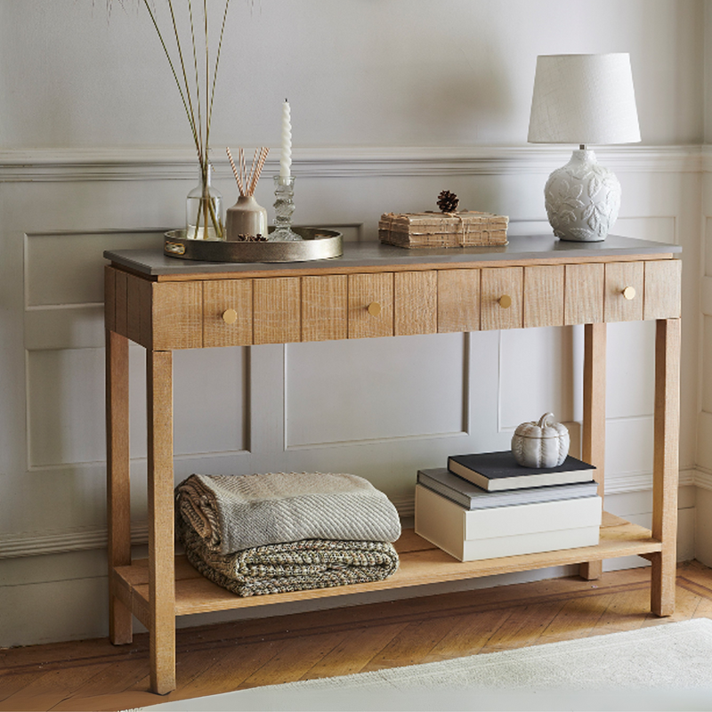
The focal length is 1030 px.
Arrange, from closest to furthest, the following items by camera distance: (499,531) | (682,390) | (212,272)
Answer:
(212,272) < (499,531) < (682,390)

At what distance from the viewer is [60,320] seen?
228 cm

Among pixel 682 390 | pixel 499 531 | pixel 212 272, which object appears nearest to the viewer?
pixel 212 272

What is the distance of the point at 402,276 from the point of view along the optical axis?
2117mm

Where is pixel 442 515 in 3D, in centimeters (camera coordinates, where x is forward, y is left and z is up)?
(241, -20, -37)

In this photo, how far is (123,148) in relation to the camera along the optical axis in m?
2.29

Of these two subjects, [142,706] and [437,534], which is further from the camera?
[437,534]

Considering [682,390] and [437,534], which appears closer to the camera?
[437,534]

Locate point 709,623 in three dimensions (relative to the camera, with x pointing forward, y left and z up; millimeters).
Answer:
(2479, -849, -642)

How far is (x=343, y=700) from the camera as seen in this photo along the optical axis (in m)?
2.08

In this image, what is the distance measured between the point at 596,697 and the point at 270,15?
1.65 meters

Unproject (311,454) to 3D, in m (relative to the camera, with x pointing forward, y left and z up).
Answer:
(2.54, 0.11, -0.24)

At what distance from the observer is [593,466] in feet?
8.02

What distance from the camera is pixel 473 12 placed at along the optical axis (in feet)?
8.34

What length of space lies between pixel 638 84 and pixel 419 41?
2.10 feet

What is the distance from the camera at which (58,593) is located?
7.76 ft

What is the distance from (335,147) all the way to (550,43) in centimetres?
65

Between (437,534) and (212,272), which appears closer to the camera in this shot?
(212,272)

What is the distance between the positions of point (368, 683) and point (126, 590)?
0.55m

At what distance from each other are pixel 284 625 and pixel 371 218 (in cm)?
101

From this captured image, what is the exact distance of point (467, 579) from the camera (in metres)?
2.71

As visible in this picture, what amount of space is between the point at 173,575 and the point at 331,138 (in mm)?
1081

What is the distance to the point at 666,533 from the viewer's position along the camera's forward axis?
249 cm
